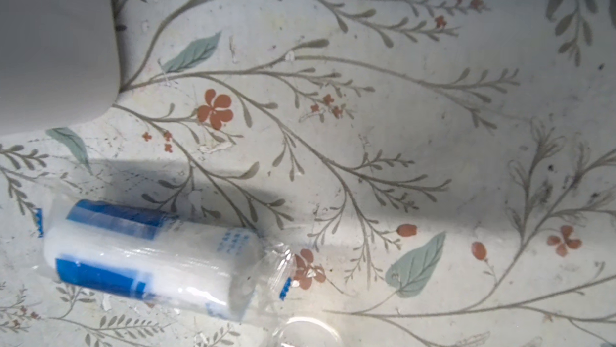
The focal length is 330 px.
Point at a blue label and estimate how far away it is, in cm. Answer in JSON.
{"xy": [135, 222], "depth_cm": 12.7}
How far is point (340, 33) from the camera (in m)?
0.129
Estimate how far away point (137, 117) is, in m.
0.147
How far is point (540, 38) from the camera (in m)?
0.121
